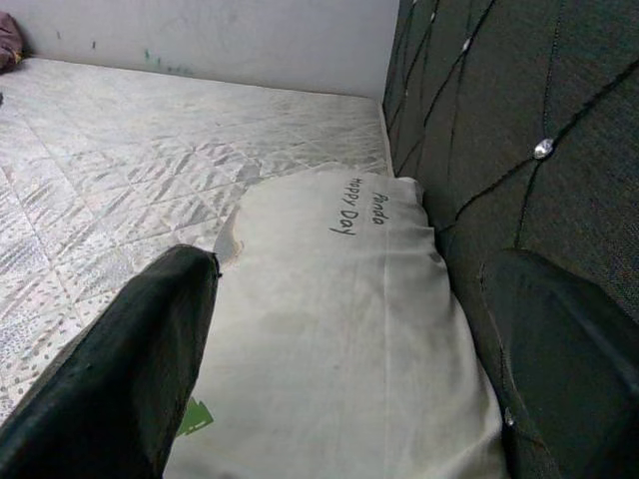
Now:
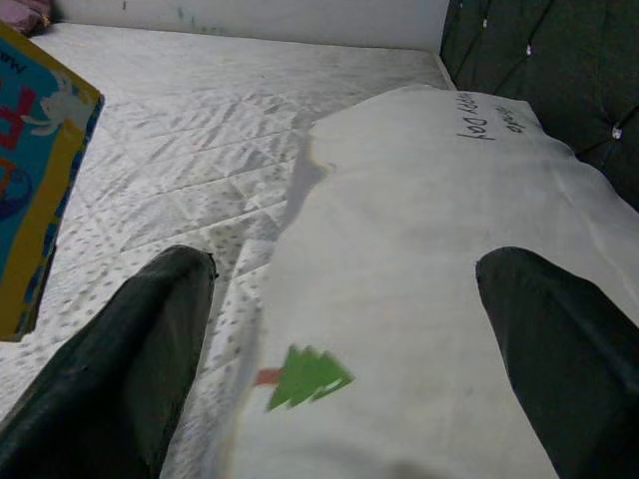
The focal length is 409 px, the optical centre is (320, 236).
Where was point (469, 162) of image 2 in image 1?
[327, 257]
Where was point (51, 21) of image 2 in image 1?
[22, 56]
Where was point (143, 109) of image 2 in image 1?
[104, 158]
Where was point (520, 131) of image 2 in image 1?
[382, 222]
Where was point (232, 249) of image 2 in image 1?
hidden
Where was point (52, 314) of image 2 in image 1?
[15, 359]
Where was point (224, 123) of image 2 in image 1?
[176, 175]
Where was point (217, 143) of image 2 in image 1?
[168, 196]
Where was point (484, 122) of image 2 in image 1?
[356, 215]
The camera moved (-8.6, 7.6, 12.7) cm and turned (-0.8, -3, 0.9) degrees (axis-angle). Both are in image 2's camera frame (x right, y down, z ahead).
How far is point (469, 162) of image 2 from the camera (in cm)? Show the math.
Match in image 1: (327, 257)
Lens distortion: small
Without the rotation = (327, 257) rotated by (0.8, 3, -0.9) degrees = (349, 251)
Parallax in x = 349 - 469 = -120 px
Pixels from centre = 349 - 320 = 29 px
Depth = (focal length · move right - pixels from centre · move ahead) / parallax = (409 · (-8.6) - 29 · 12.7) / (-120) = (-3517.4 - 368.3) / (-120) = -3885.7 / (-120) = 32.4 cm
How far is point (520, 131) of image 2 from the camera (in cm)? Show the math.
Match in image 1: (382, 222)
Lens distortion: small
Without the rotation = (382, 222) rotated by (0.8, 3, -0.9) degrees = (404, 215)
Parallax in x = 404 - 520 = -116 px
Pixels from centre = 404 - 320 = 84 px
Depth = (focal length · move right - pixels from centre · move ahead) / parallax = (409 · (-8.6) - 84 · 12.7) / (-116) = (-3517.4 - 1066.8) / (-116) = -4584.2 / (-116) = 39.5 cm
